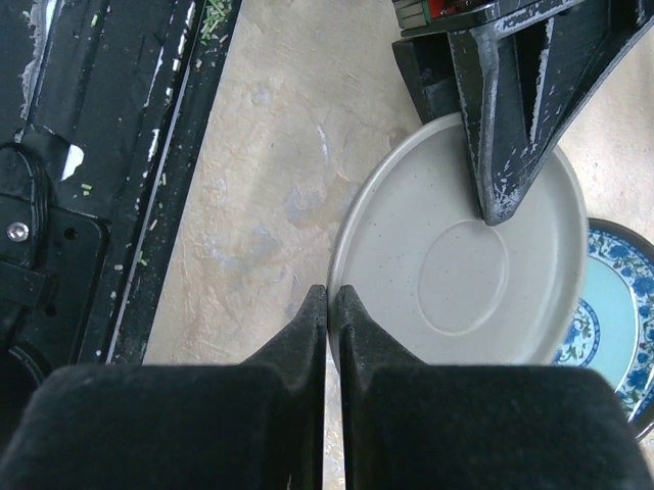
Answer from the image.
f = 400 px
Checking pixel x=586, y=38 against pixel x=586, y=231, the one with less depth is pixel x=586, y=38.
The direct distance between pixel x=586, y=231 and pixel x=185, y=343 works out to 0.215m.
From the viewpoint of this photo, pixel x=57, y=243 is 0.203m away.
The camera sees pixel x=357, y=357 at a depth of 0.083m.
